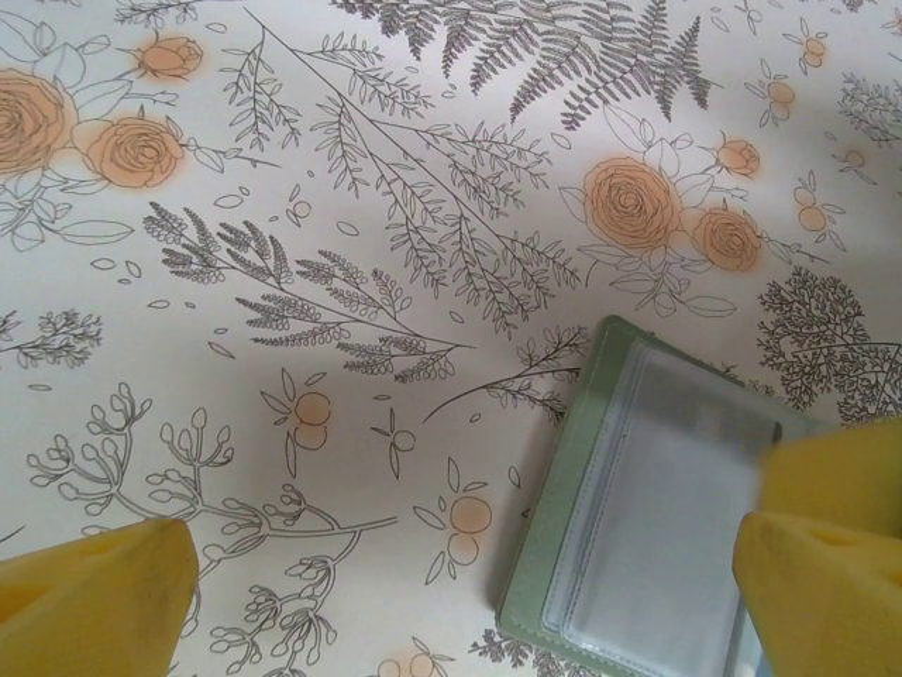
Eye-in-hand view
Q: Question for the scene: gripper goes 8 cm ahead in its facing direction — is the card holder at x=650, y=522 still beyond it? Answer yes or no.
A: no
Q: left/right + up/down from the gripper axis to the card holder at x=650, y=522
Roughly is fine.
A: right: 6 cm, down: 5 cm
